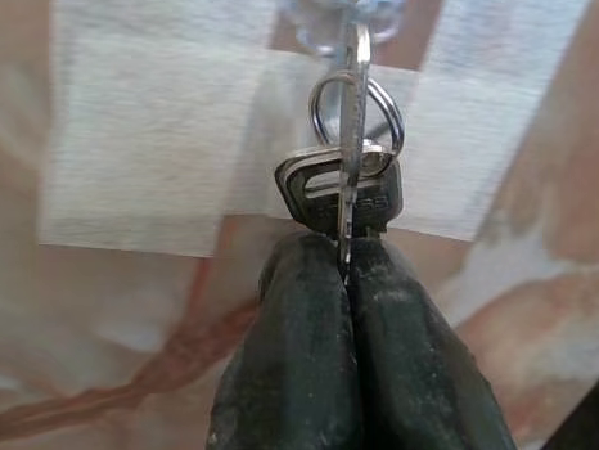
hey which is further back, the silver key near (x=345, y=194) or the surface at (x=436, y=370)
The silver key near (x=345, y=194)
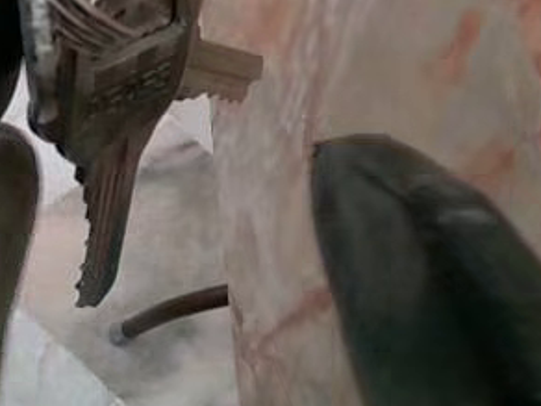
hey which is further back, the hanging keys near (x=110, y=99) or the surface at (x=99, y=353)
The surface at (x=99, y=353)
